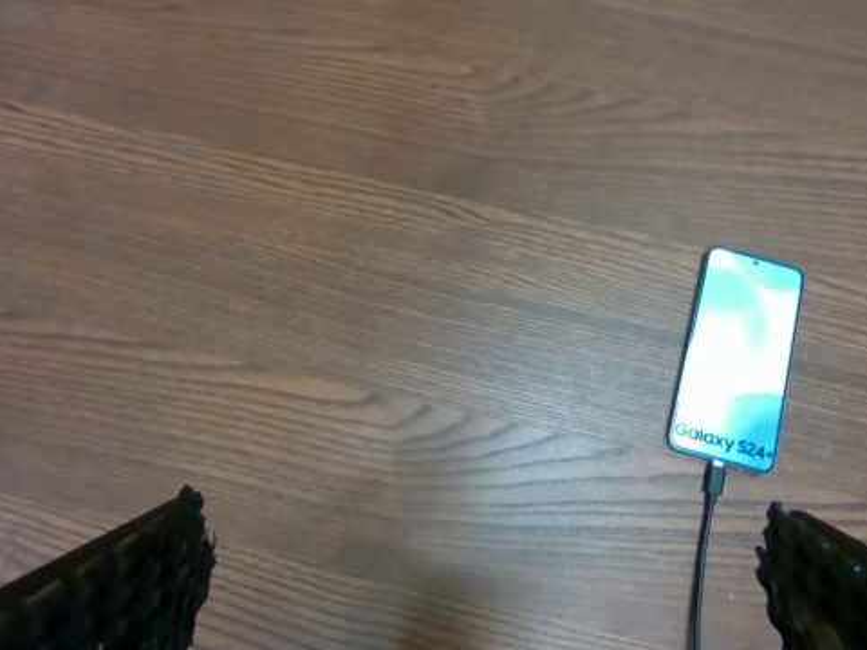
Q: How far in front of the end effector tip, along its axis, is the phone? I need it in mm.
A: 321
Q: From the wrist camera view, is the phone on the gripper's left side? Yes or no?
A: no
